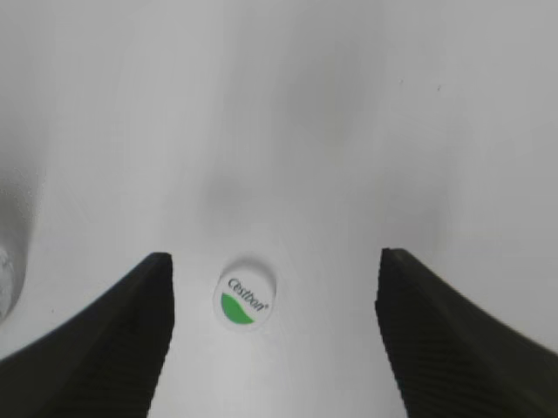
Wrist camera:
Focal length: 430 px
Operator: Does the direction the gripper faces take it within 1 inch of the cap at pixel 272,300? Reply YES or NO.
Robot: NO
